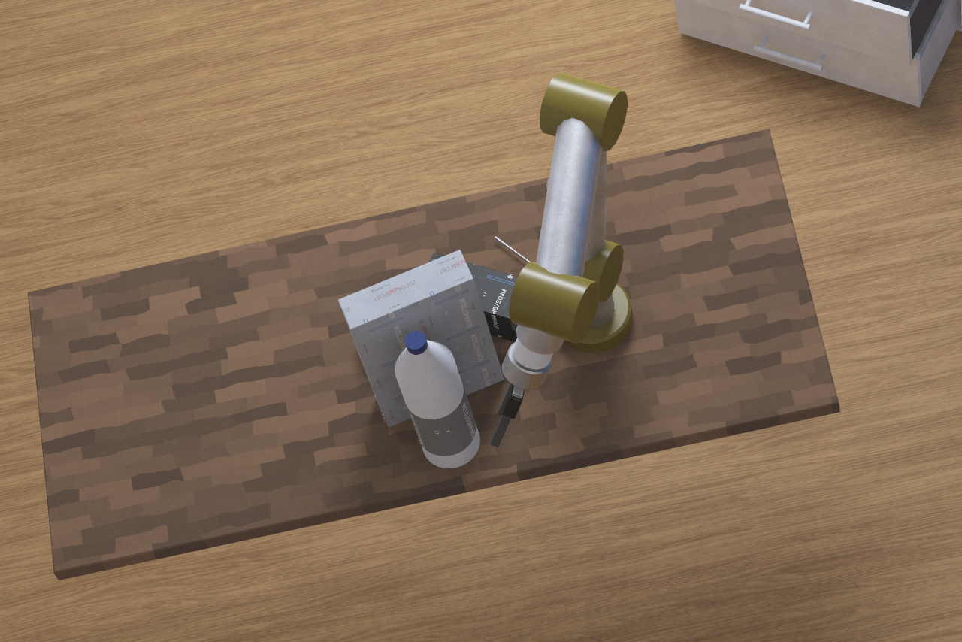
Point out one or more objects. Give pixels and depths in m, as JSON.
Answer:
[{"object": "bottle", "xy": [437, 401], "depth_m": 4.323}]

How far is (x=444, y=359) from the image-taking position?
4296 millimetres

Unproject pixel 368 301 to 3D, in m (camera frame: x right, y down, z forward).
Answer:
(-0.161, -0.027, 4.311)

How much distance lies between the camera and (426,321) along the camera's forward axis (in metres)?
4.348

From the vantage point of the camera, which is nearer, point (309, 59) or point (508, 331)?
point (508, 331)

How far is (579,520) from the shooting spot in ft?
16.892

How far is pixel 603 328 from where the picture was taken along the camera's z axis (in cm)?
453.6

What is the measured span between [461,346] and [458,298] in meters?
0.128

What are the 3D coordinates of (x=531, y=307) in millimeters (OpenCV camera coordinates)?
(69, -19, 4104)

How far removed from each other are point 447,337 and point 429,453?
18.8 centimetres

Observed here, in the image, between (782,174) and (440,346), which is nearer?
(440,346)

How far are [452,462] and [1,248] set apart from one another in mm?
1463

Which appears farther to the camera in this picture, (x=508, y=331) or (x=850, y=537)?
(x=850, y=537)

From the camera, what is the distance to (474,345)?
4.449m

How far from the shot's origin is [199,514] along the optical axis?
4524 mm

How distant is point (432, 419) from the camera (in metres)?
4.365

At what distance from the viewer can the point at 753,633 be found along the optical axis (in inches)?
196.62

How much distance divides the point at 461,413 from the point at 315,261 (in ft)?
1.514
